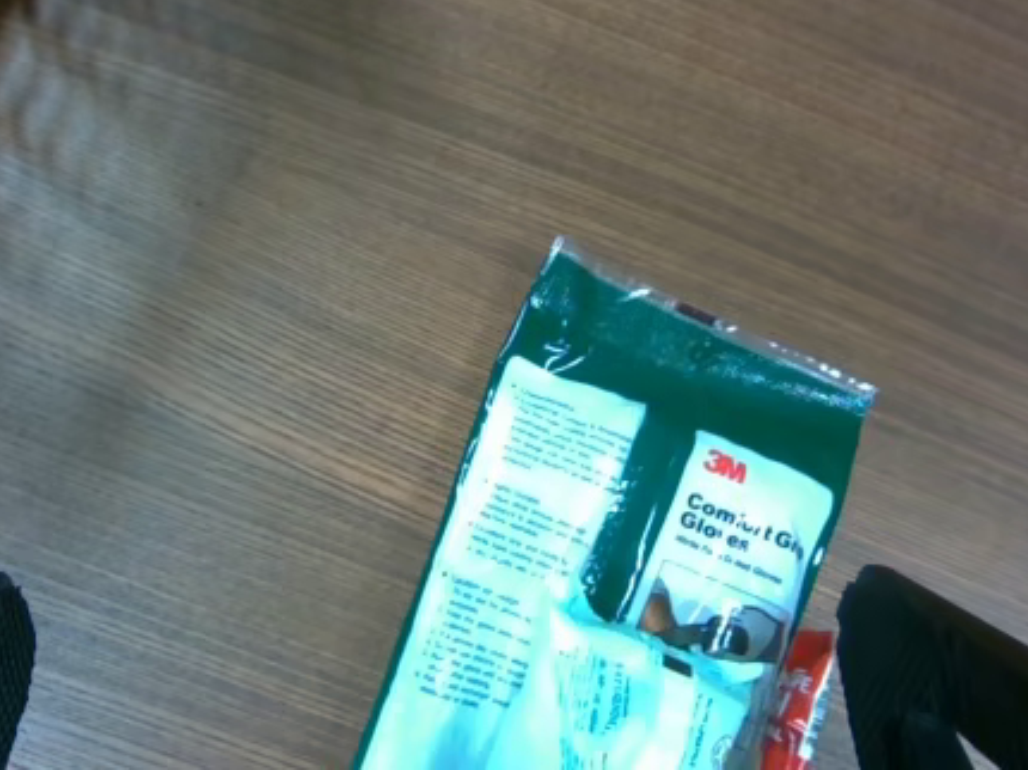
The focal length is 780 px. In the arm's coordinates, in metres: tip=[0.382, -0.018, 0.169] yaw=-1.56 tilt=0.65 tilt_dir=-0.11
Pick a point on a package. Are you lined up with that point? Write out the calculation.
Package: pixel (656, 472)
Going straight down, the gripper lands at: (387, 536)
Offset right in the image ≈ 0.092 m
Offset up in the image ≈ 0.023 m
Image right, in the arm's axes = (cos(yaw), sin(yaw)) = (cos(-1.56), sin(-1.56)) = (0.011, -1.000)
Image up, in the arm's axes = (-sin(yaw), cos(yaw)) = (1.000, 0.011)
Move = offset right × image right + offset up × image up = 0.092 × (0.011, -1.000) + 0.023 × (1.000, 0.011) = (0.024, -0.092) m
Target = tip + move = (0.382, -0.018) + (0.024, -0.092) = (0.406, -0.110) m
Distance to move = √(0.024² + (-0.092)²) = 0.095 m
Lined up (within 0.02 m)? 0.095 ≥ 0.02, so no
